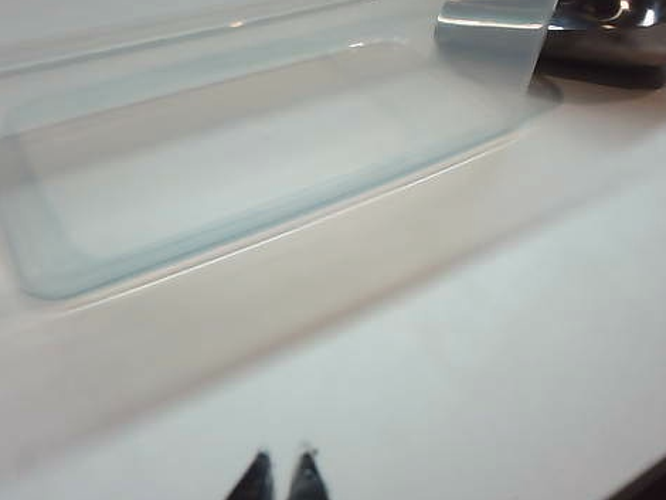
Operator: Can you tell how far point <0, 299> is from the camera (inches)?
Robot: Approximately 9.9 in.
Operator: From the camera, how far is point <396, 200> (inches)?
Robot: Approximately 12.1 in.
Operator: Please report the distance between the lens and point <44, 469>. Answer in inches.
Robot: Approximately 8.1 in.
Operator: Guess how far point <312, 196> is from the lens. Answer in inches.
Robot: Approximately 12.1 in.
